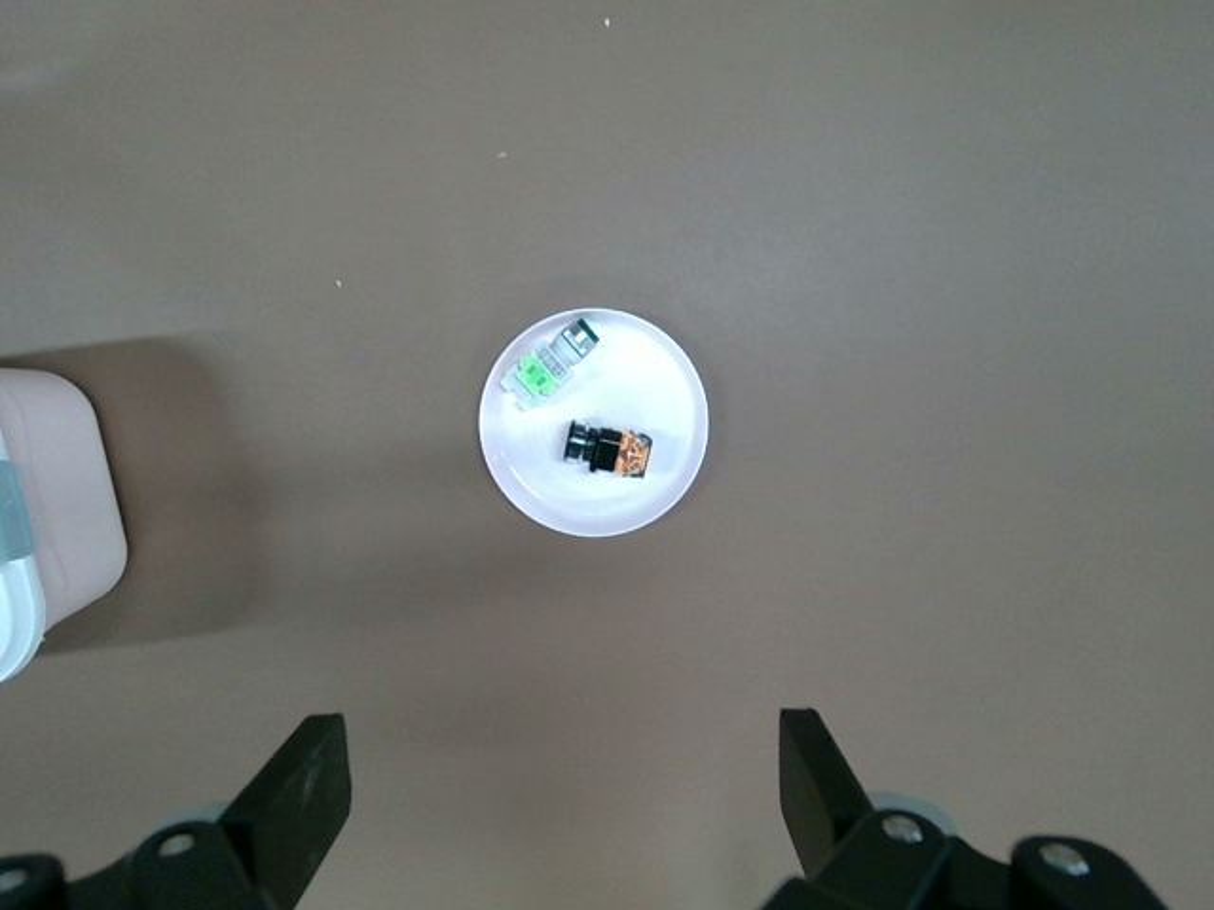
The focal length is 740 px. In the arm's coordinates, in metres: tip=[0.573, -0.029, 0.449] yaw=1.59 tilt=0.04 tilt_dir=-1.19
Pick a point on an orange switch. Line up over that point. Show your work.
Orange switch: pixel (609, 450)
Where the gripper would land: (612, 463)
Gap right in the image ≈ -0.002 m
Gap up in the image ≈ 0.011 m
Image right, in the arm's axes = (cos(yaw), sin(yaw)) = (cos(1.59), sin(1.59)) = (-0.019, 1.000)
Image up, in the arm's axes = (-sin(yaw), cos(yaw)) = (-1.000, -0.019)
Move = gap right × image right + gap up × image up = -0.002 × (-0.019, 1.000) + 0.011 × (-1.000, -0.019) = (-0.011, -0.002) m
New position = tip + move = (0.573, -0.029) + (-0.011, -0.002) = (0.562, -0.031) m
Length of the move = √((-0.011)² + (-0.002)²) = 0.011 m
Already lined up (within 0.02 m)? 0.011 < 0.02, so yes
